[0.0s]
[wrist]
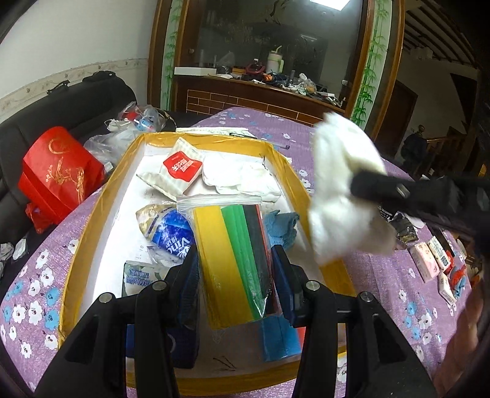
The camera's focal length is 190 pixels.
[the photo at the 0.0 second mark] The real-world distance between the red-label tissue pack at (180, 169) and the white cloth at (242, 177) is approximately 8 cm.
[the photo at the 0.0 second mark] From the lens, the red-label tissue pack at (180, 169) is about 22 cm away.
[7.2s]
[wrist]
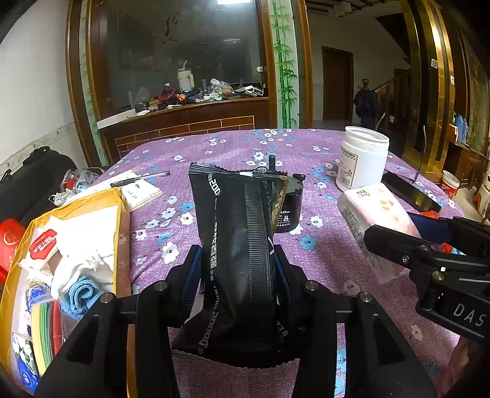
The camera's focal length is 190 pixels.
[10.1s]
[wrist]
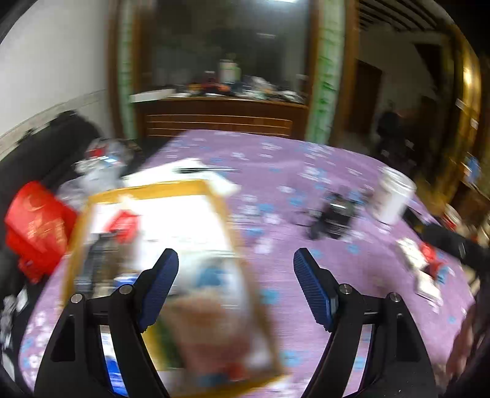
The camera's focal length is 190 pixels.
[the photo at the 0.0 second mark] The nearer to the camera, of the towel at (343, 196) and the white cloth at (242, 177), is the towel.
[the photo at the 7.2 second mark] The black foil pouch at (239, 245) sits 9 cm from the camera.
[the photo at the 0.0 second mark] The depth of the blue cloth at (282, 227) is 17 cm.
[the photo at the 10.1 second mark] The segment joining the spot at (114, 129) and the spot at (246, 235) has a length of 151 cm.
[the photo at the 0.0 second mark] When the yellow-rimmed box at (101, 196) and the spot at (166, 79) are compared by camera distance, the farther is the spot at (166, 79).
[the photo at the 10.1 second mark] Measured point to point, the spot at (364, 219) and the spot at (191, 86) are 133 cm apart.
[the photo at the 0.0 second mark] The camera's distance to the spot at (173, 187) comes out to 19 cm.
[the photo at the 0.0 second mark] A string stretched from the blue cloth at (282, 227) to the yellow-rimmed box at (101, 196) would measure 18 cm.
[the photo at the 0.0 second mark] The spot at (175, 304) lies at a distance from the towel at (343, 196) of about 11 cm.
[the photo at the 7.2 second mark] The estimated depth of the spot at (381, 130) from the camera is 226 cm.
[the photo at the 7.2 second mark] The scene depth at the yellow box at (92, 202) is 25 cm.
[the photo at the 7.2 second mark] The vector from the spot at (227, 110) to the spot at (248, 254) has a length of 111 cm.
